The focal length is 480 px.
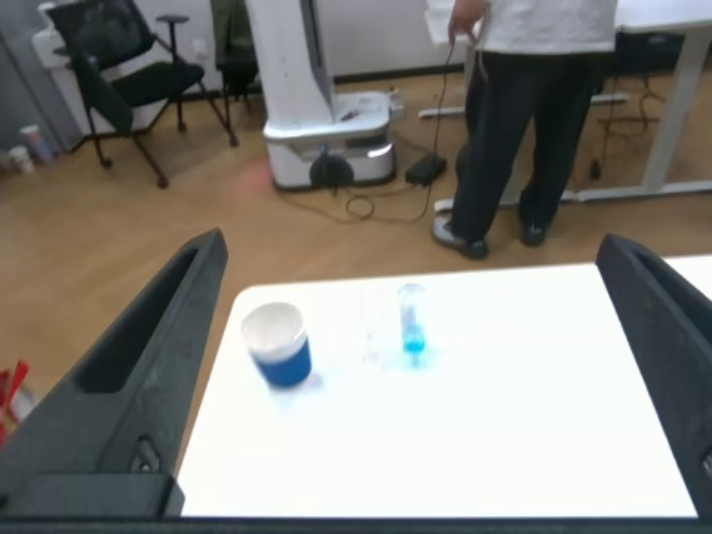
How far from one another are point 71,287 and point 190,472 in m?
1.742

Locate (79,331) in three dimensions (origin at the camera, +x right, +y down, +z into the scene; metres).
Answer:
(-0.996, 0.233, 1.756)

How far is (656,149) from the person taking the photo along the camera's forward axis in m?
1.809

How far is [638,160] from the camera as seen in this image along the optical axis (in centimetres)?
216.0

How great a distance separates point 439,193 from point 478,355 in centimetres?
163.7

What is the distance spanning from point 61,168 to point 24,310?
125.3 centimetres

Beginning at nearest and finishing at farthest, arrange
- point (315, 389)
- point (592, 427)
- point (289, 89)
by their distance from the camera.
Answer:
point (592, 427) → point (315, 389) → point (289, 89)

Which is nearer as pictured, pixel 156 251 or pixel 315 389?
pixel 315 389

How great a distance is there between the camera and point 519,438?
498 mm

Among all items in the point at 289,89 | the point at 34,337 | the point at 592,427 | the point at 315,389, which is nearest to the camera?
the point at 592,427

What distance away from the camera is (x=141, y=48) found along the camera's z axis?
2.578 meters

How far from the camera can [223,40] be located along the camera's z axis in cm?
275.5

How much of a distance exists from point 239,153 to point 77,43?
35.07 inches

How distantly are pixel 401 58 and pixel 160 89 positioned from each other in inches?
66.17

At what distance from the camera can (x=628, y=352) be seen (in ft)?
1.838

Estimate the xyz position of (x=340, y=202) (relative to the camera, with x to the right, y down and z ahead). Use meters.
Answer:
(-0.068, -0.293, 2.185)

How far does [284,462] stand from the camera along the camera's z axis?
51.1cm

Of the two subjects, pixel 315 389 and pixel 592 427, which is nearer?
pixel 592 427

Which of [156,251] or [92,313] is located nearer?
[92,313]

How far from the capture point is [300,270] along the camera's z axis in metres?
1.852

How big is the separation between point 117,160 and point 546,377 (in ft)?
9.320

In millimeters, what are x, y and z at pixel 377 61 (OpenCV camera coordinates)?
(152, -1427, 3309)

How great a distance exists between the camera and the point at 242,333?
0.537m
